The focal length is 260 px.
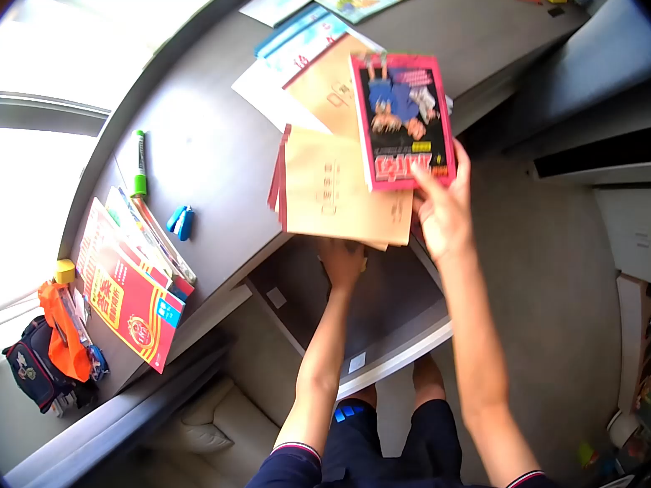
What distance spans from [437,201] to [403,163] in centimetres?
6.5

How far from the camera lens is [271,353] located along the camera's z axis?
132.9 centimetres

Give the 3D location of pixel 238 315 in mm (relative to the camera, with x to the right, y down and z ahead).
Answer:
(-505, 411, 1394)

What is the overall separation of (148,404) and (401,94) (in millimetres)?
1199

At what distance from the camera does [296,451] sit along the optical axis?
236mm

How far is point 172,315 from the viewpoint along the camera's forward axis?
381 mm

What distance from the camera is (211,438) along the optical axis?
0.943 meters

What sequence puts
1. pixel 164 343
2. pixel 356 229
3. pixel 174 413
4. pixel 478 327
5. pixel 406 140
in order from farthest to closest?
pixel 174 413
pixel 164 343
pixel 356 229
pixel 406 140
pixel 478 327

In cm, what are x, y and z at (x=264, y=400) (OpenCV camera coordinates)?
(-36.9, 94.1, 131.3)

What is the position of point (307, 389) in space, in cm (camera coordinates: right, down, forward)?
(-3.0, 23.6, 37.0)

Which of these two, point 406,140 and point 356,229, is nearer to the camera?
point 406,140

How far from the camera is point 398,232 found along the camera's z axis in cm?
34.2

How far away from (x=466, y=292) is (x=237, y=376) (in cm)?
149.1

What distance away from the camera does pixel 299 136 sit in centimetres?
32.9

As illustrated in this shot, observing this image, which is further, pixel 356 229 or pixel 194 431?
pixel 194 431

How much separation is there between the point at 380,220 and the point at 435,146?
0.419 feet

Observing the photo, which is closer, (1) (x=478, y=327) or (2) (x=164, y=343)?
(1) (x=478, y=327)

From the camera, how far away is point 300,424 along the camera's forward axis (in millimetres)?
296

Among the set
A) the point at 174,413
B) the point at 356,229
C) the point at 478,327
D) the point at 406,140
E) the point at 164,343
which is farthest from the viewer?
the point at 174,413

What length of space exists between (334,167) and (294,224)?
103mm

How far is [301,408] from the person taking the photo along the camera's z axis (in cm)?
33.0

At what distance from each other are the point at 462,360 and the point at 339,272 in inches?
13.71

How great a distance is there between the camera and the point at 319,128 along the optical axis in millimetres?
320
